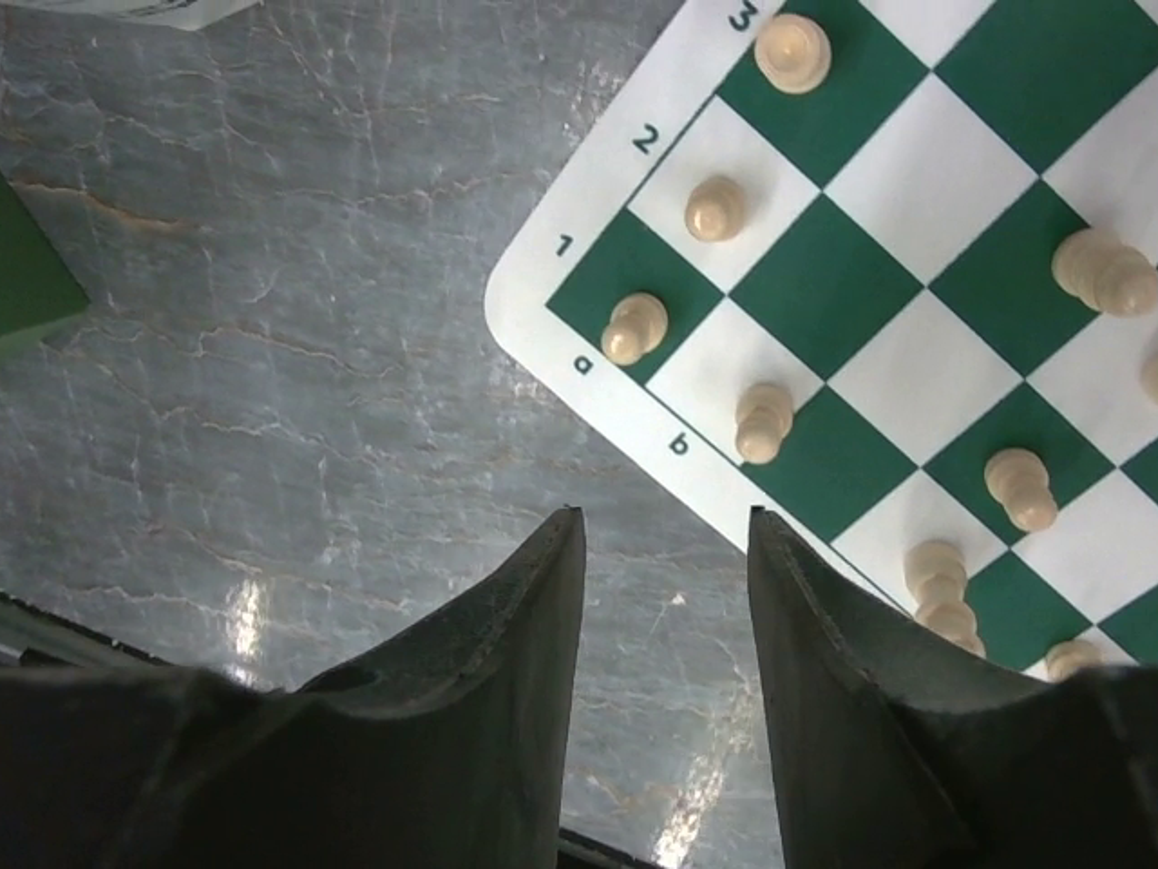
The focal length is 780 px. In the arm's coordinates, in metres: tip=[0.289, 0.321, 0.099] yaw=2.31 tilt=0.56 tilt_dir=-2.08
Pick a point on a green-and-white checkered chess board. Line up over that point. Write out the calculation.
Green-and-white checkered chess board: at (1012, 122)
Going straight down, the gripper lands at: (722, 398)
Gap right in the image: about 0.070 m
Gap up in the image: about 0.074 m
Image right, in the arm's axes = (cos(yaw), sin(yaw)) = (cos(2.31), sin(2.31)) = (-0.674, 0.739)
Image up, in the arm's axes = (-sin(yaw), cos(yaw)) = (-0.739, -0.674)
Move = gap right * image right + gap up * image up = 0.070 * (-0.674, 0.739) + 0.074 * (-0.739, -0.674) = (-0.102, 0.002) m
Target = tip + move = (0.289, 0.321) + (-0.102, 0.002) = (0.187, 0.323) m
Length of the move = sqrt((-0.102)^2 + 0.002^2) = 0.102 m
Lined up before the move (within 0.02 m)? 0.102 >= 0.02, so no
